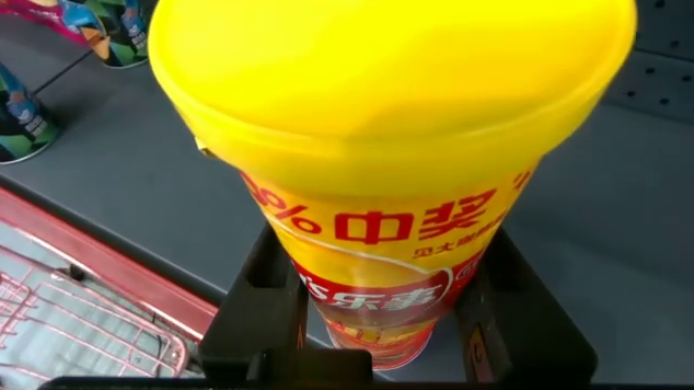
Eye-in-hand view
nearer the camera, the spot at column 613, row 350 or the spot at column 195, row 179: the spot at column 613, row 350
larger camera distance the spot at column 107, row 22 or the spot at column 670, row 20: the spot at column 107, row 22
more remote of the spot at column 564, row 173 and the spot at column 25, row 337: the spot at column 25, row 337
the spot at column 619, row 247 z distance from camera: 9.8 in
